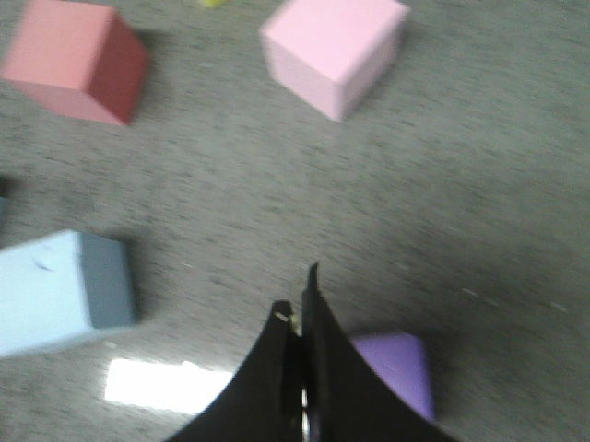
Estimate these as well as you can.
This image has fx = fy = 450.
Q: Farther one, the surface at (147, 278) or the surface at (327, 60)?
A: the surface at (147, 278)
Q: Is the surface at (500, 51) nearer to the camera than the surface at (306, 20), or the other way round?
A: the surface at (306, 20)
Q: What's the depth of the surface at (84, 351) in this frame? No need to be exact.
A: 31 centimeters
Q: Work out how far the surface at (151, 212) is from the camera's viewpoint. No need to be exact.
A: 33 centimeters
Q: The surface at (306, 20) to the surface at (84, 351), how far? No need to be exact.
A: 26 centimeters
